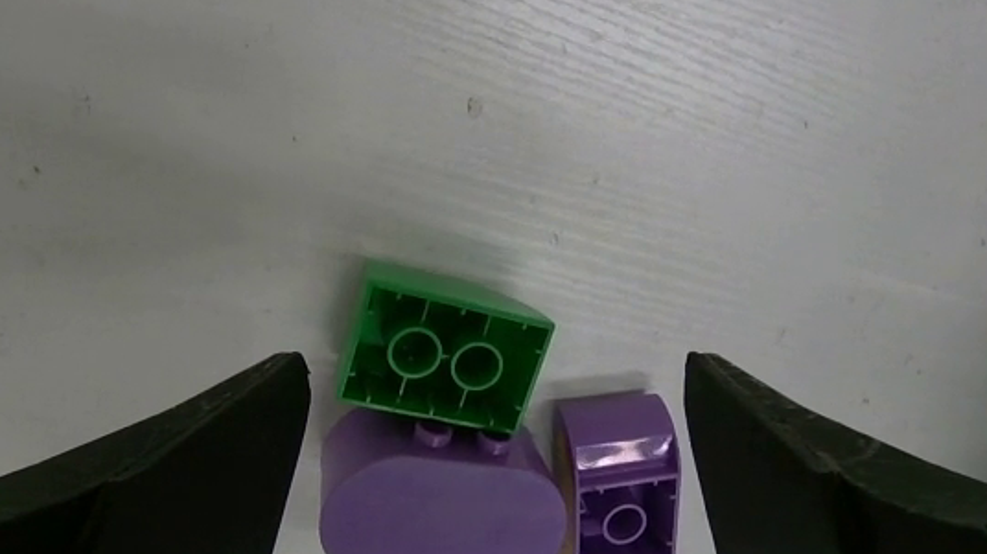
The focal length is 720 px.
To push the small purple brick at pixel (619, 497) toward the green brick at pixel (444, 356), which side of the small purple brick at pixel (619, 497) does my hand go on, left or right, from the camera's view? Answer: Right.
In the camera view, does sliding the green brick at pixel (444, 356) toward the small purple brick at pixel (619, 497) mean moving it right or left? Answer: Right.
